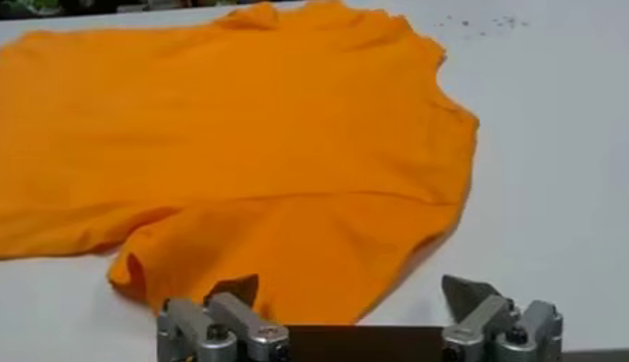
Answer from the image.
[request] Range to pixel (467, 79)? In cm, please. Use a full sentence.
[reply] Seen from the camera, pixel (467, 79) lies at a depth of 42.7 cm.
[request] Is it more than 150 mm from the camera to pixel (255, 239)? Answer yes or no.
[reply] Yes.
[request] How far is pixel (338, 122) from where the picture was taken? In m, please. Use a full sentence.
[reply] Seen from the camera, pixel (338, 122) lies at a depth of 0.374 m.
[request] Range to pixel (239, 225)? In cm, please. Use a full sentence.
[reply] The distance between the lens and pixel (239, 225) is 26.7 cm.
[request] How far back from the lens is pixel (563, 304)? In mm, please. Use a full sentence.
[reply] The range from the camera to pixel (563, 304) is 220 mm.
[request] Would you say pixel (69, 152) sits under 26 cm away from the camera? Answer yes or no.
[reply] No.
